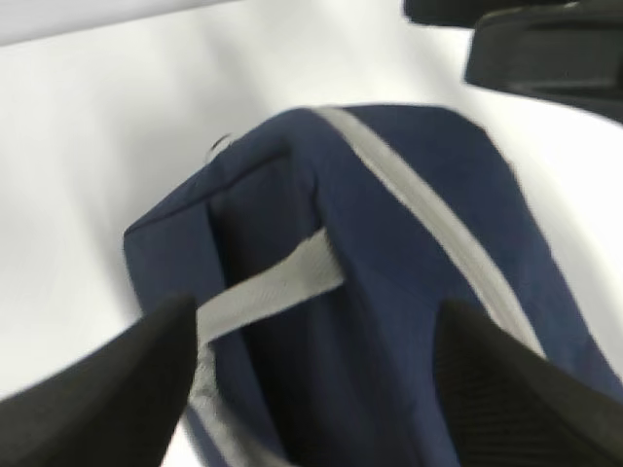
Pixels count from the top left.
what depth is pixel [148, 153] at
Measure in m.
0.347
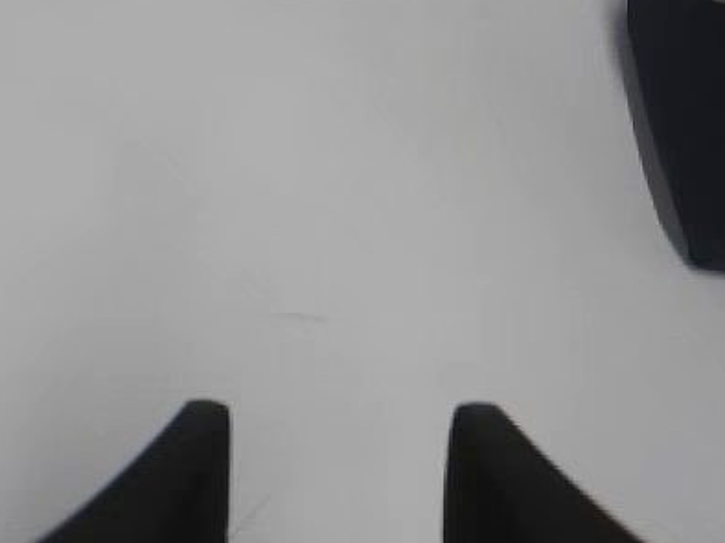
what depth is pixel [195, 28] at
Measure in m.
0.506
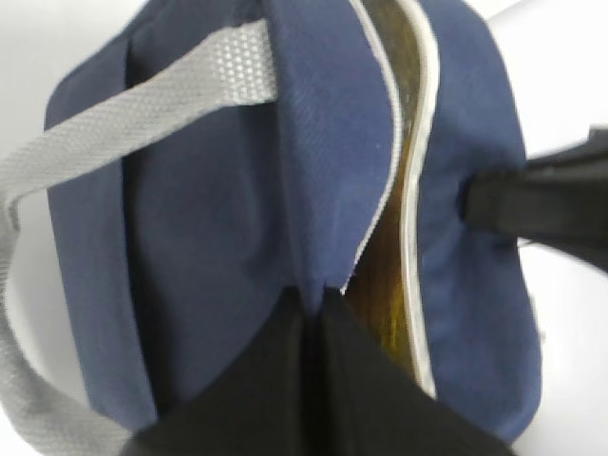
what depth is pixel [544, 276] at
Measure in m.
0.672
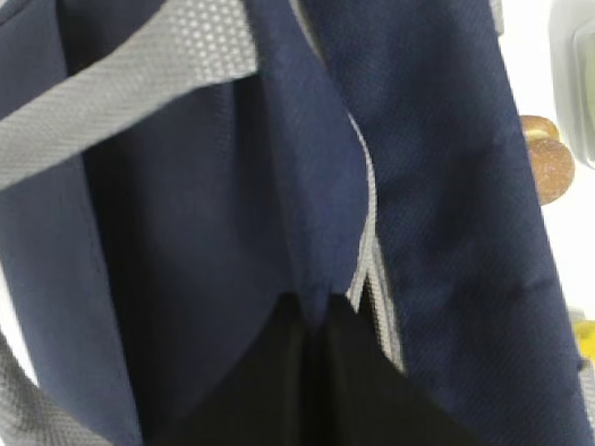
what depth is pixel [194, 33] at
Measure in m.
0.099
